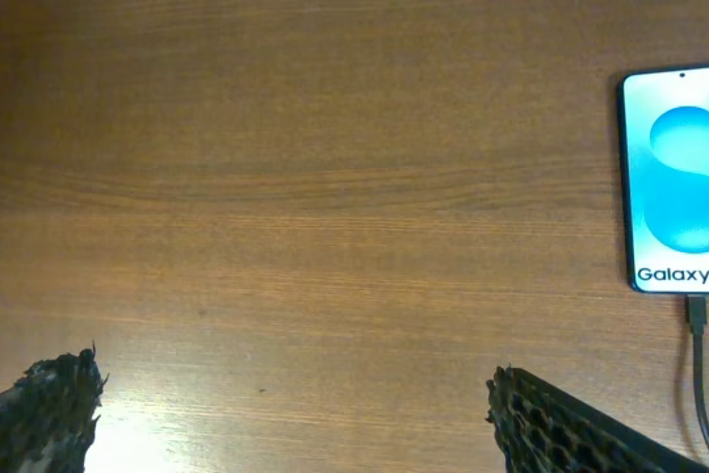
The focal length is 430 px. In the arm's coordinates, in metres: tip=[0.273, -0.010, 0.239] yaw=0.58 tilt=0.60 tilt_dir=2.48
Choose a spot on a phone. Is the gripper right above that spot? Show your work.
Phone: at (671, 99)
Where the gripper would land: (367, 313)
Offset right in the picture ~ 0.216 m
Offset up in the picture ~ 0.157 m
Picture right, in the arm's axes = (cos(yaw), sin(yaw)) = (cos(0.58), sin(0.58)) = (0.836, 0.548)
Picture up, in the arm's axes = (-sin(yaw), cos(yaw)) = (-0.548, 0.836)
Move = offset right * picture right + offset up * picture up = 0.216 * (0.836, 0.548) + 0.157 * (-0.548, 0.836) = (0.095, 0.250) m
Goal = tip + move = (0.273, -0.010) + (0.095, 0.250) = (0.368, 0.240) m
Distance to move = sqrt(0.095**2 + 0.250**2) = 0.267 m
Lined up (within 0.02 m)? 0.267 >= 0.02, so no
